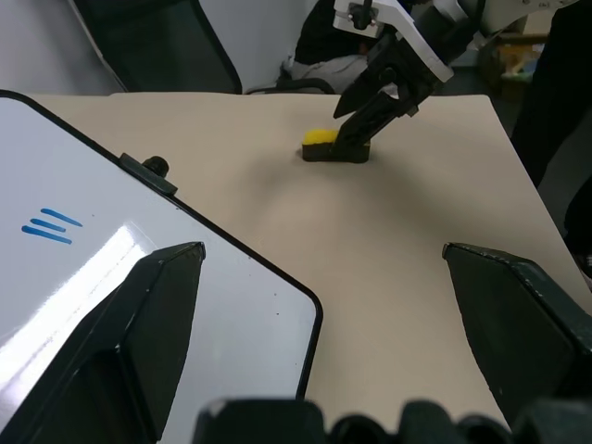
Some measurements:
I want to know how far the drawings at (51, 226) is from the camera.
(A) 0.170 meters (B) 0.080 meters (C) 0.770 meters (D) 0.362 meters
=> A
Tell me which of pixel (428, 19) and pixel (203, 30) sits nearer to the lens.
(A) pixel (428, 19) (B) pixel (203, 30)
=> A
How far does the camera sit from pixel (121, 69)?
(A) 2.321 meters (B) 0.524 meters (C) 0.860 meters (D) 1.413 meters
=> C
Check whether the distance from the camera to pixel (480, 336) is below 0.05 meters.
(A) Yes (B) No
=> B
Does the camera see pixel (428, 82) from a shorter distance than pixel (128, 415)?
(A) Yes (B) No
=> B
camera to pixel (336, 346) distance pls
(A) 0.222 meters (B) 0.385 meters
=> A
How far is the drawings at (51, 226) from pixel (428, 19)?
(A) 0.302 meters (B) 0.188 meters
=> A
